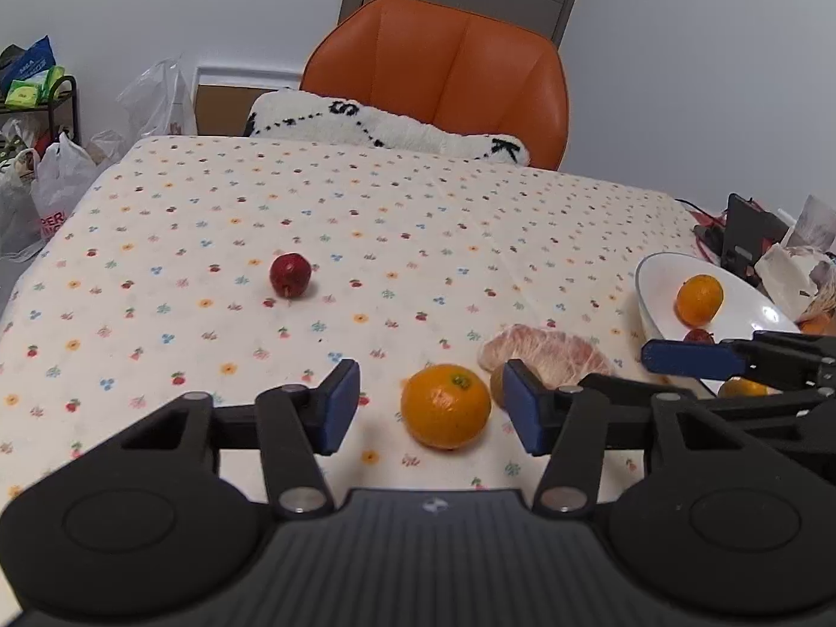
Input: Scanning the image like a line of Arabic text, which would you come to first, the orange at <446, 405> or the small red fruit at <289, 275>?
Output: The orange
Input: Horizontally in the camera view, the space between the orange at <446, 405> and the small red fruit at <289, 275> lies on which side of the small red fruit at <289, 275>, right or left?
Output: Right
Input: Cropping slivers off the image's lower edge, which object is lost sooner, the orange at <446, 405> or the small red fruit at <289, 275>?
Output: The orange
